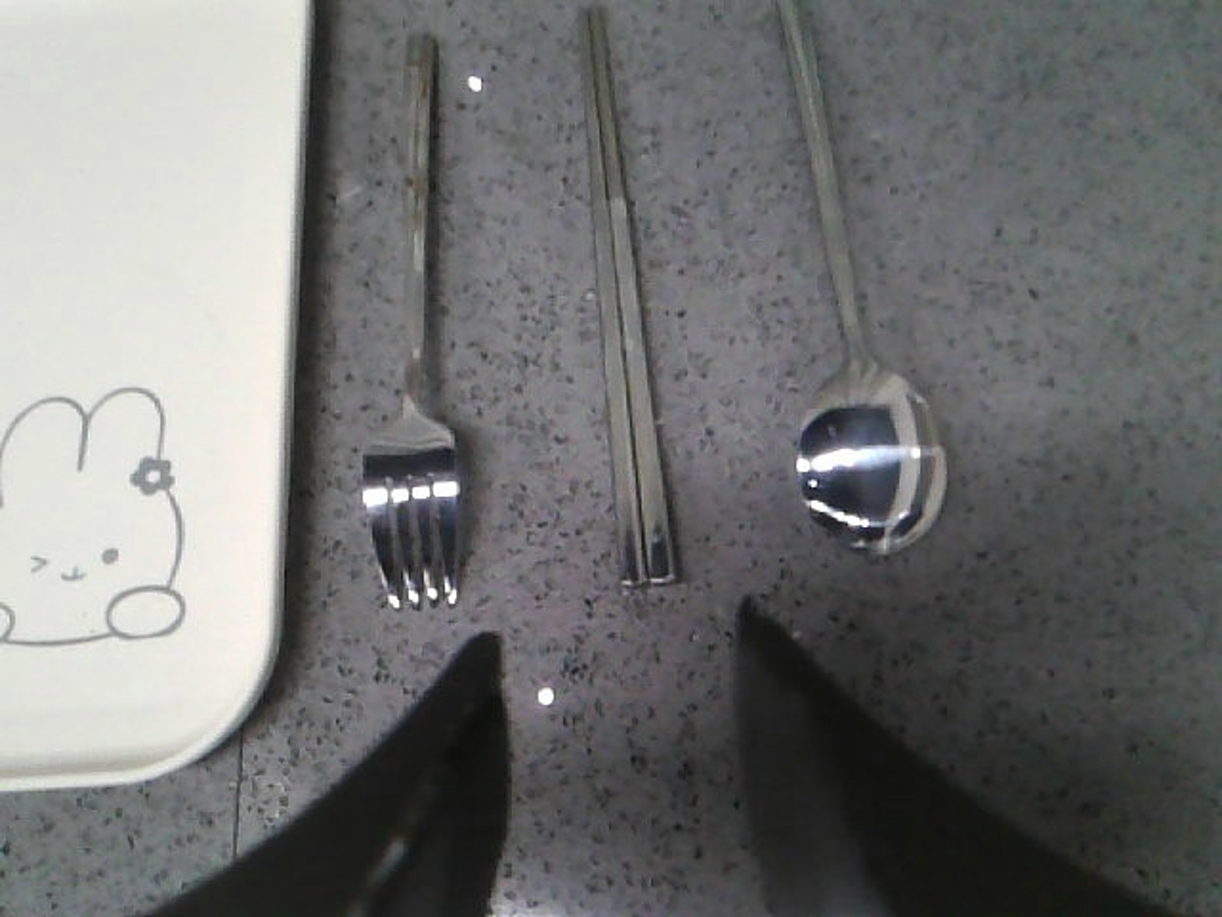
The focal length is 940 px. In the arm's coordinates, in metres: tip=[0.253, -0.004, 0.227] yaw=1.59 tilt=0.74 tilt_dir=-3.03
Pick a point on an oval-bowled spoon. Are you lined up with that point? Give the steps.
Oval-bowled spoon: pixel (871, 457)
Spot straight below the gripper: (669, 750)
Offset right in the picture ≈ 0.055 m
Offset up in the picture ≈ 0.069 m
Picture right, in the arm's axes = (cos(yaw), sin(yaw)) = (cos(1.59), sin(1.59)) = (-0.019, 1.000)
Picture up, in the arm's axes = (-sin(yaw), cos(yaw)) = (-1.000, -0.019)
Move = offset right × picture right + offset up × picture up = 0.055 × (-0.019, 1.000) + 0.069 × (-1.000, -0.019) = (-0.070, 0.054) m
Goal = tip + move = (0.253, -0.004) + (-0.070, 0.054) = (0.183, 0.050) m
Distance to move = √((-0.070)² + 0.054²) = 0.088 m
Lined up (within 0.02 m)? 0.088 ≥ 0.02, so no
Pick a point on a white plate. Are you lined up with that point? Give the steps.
White plate: pixel (155, 113)
Spot straight below the gripper: (669, 750)
Offset right in the picture ≈ -0.153 m
Offset up in the picture ≈ 0.194 m
Picture right, in the arm's axes = (cos(yaw), sin(yaw)) = (cos(1.59), sin(1.59)) = (-0.019, 1.000)
Picture up, in the arm's axes = (-sin(yaw), cos(yaw)) = (-1.000, -0.019)
Move = offset right × picture right + offset up × picture up = -0.153 × (-0.019, 1.000) + 0.194 × (-1.000, -0.019) = (-0.191, -0.157) m
Goal = tip + move = (0.253, -0.004) + (-0.191, -0.157) = (0.062, -0.161) m
Distance to move = √((-0.191)² + (-0.157)²) = 0.247 m
Lined up (within 0.02 m)? 0.247 ≥ 0.02, so no
